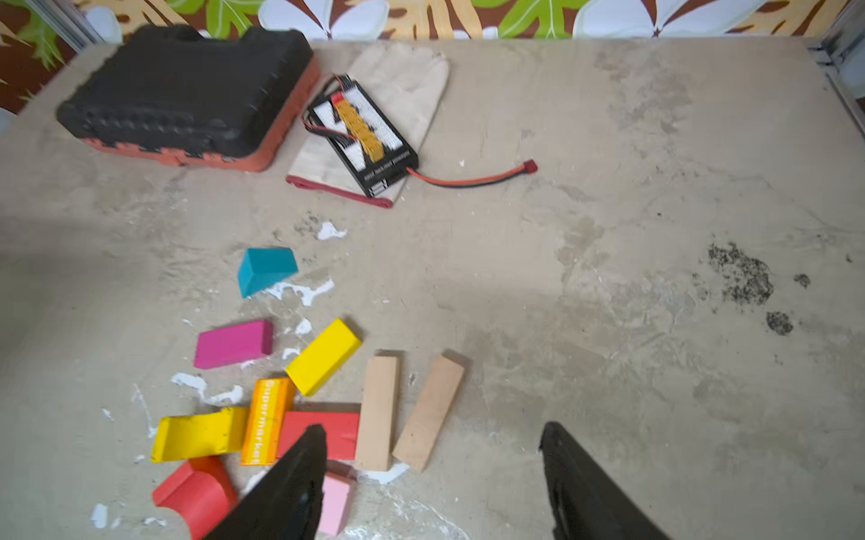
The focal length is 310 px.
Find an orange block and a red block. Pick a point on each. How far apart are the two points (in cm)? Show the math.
Orange block: pixel (275, 390), depth: about 24.7 cm
Red block: pixel (196, 492), depth: about 21.9 cm
Offset across the image: about 7.2 cm
Depth offset = 24.7 - 21.9 = 2.8 cm
Total distance = sqrt(offset across the image^2 + depth offset^2) = sqrt(7.2^2 + 2.8^2) = 7.7 cm
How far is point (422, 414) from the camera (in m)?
0.233
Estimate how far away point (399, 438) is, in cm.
23.0
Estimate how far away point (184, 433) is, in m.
0.237
